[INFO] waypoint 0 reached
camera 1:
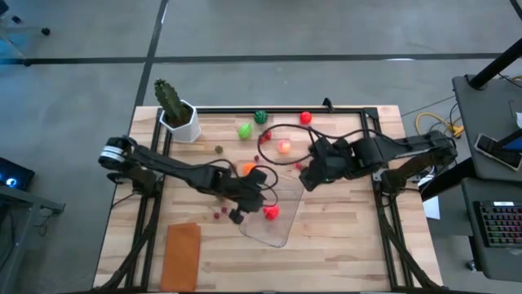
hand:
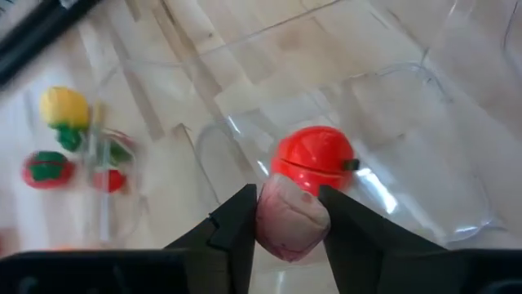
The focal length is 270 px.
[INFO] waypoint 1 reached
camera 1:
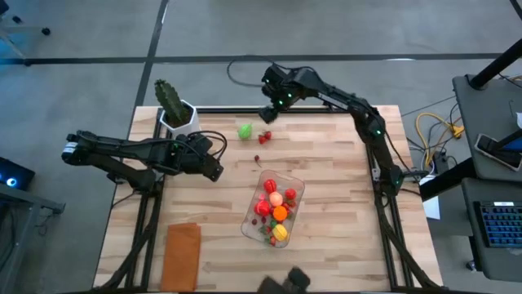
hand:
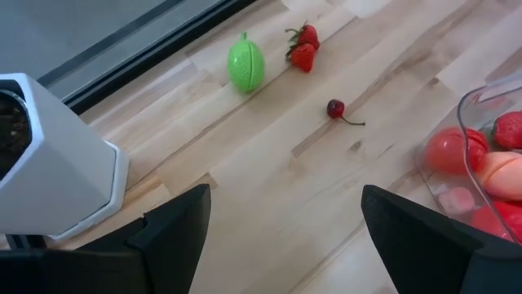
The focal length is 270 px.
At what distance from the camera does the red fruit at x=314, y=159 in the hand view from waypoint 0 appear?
The z-distance from the camera to the red fruit at x=314, y=159 in the hand view from waypoint 0 is 17.7 centimetres.
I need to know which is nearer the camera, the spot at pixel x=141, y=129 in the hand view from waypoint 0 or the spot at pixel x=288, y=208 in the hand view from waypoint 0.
For the spot at pixel x=141, y=129 in the hand view from waypoint 0 versus the spot at pixel x=288, y=208 in the hand view from waypoint 0, closer to the camera is the spot at pixel x=288, y=208 in the hand view from waypoint 0.
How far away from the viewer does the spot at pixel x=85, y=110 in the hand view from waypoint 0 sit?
The spot at pixel x=85, y=110 in the hand view from waypoint 0 appears at a camera distance of 33.1 centimetres.
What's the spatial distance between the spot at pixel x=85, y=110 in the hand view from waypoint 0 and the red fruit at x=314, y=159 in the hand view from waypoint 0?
As the crow flies, the spot at pixel x=85, y=110 in the hand view from waypoint 0 to the red fruit at x=314, y=159 in the hand view from waypoint 0 is 30.7 centimetres.
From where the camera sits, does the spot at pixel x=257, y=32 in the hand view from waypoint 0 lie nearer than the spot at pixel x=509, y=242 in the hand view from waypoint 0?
No.
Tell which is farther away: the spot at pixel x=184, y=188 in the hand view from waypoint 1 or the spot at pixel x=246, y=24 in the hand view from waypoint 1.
Of the spot at pixel x=184, y=188 in the hand view from waypoint 1 and the spot at pixel x=246, y=24 in the hand view from waypoint 1, the camera is farther from the spot at pixel x=246, y=24 in the hand view from waypoint 1.
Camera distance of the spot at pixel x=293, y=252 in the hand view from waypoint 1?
Judging by eye, the spot at pixel x=293, y=252 in the hand view from waypoint 1 is 29.3 centimetres from the camera.
